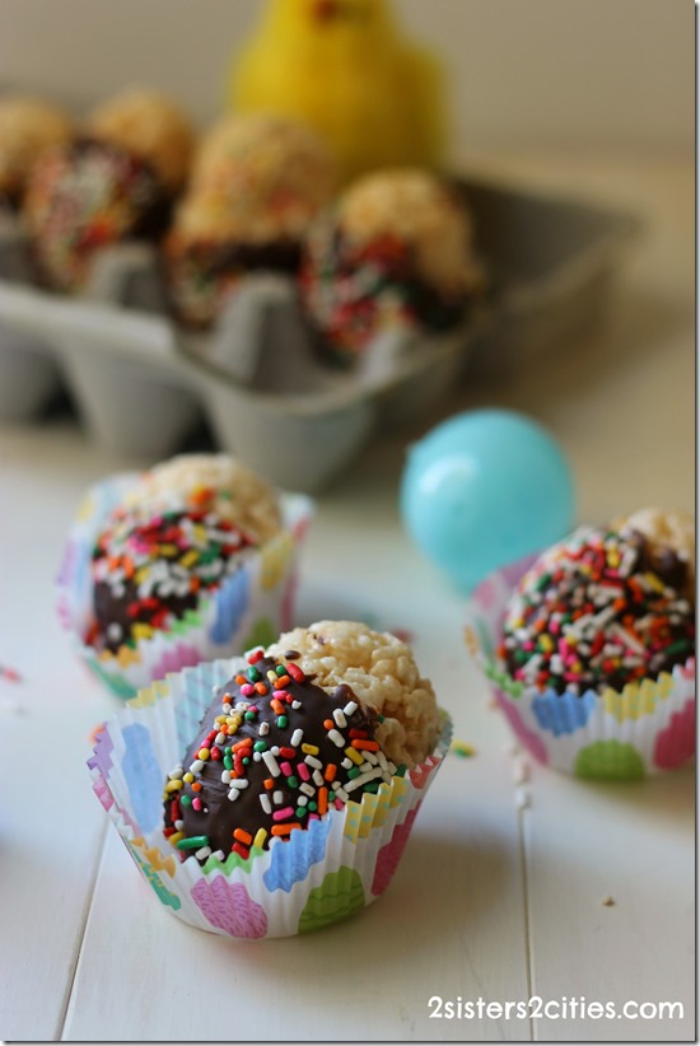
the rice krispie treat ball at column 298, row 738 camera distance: 16.7 inches
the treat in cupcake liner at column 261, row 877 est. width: 2.5 inches
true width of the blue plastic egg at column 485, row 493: 1.7 inches
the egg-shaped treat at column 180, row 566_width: 1.9 inches
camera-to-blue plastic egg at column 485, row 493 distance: 21.2 inches
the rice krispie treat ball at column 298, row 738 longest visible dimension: 2.4 inches
